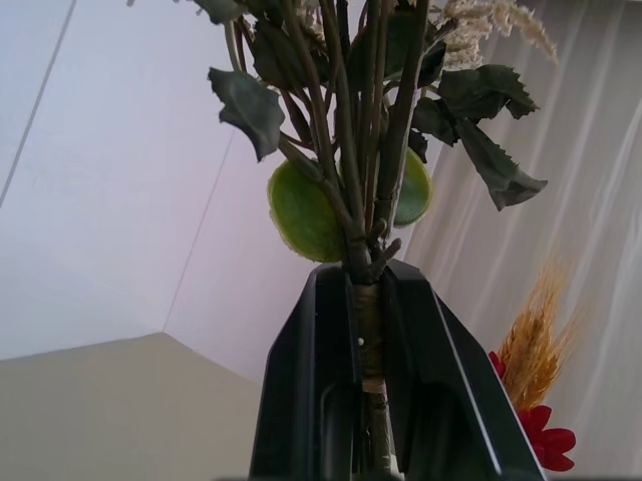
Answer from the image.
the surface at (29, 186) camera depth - 21 in
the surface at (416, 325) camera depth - 3 in
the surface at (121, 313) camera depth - 31 in
